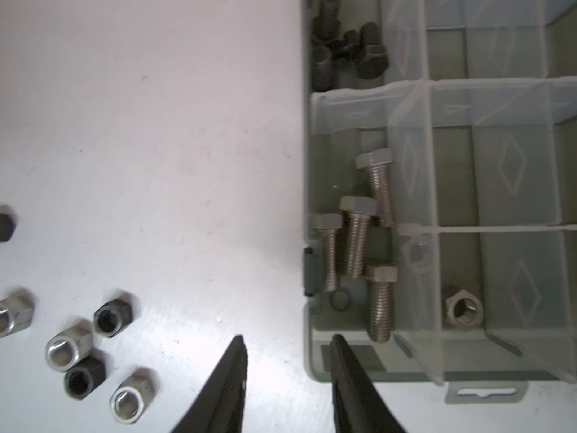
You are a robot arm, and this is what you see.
From the camera, how far is the silver nut seen at x=464, y=309? 17.2 cm.
How far does the spot at pixel x=485, y=130 lie from the point of view of this shot? 16.8 cm.
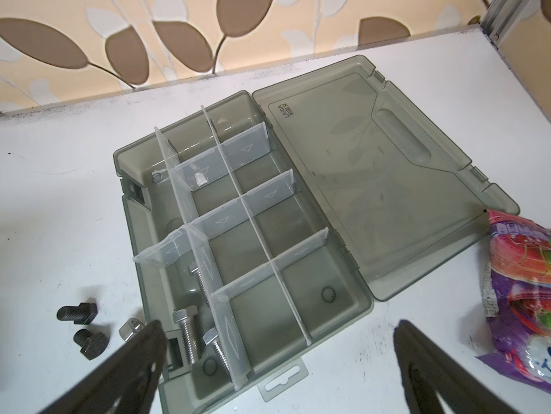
From the camera, how far is the translucent grey plastic organizer case seen at x=370, y=179? 30.1 cm.
How far does the spot at pixel x=536, y=71 lie from the point of view of this shot? 36.8 cm.
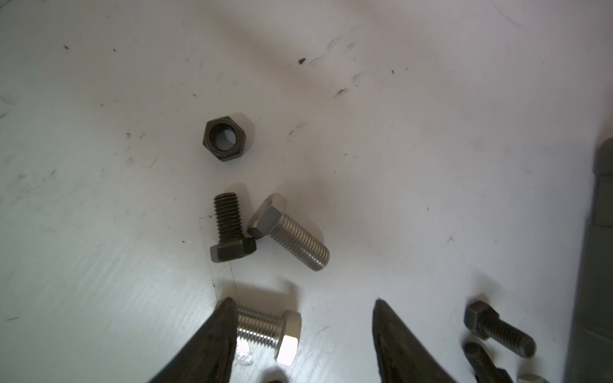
From the camera, how far is the black screw seen at x=230, y=232? 11.6 cm.
How far does the silver screw seen at x=270, y=331 lie from the point of view of this shot? 12.0 cm.
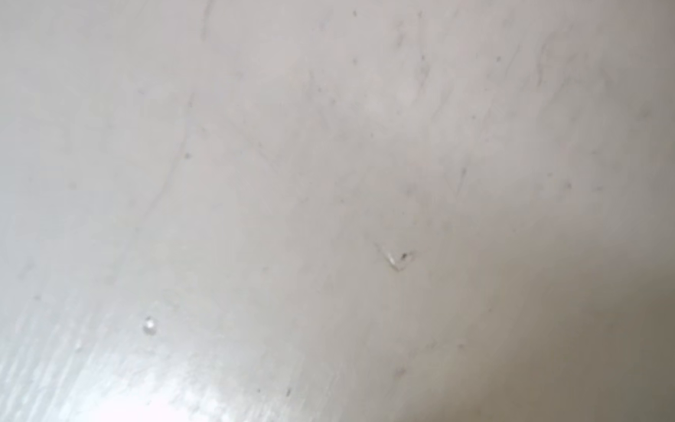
From the camera, how far is the spot at pixel x=399, y=150? 10.1 cm.
How far does the spot at pixel x=609, y=172 lie from the point of view of this shot? 9.6 cm.
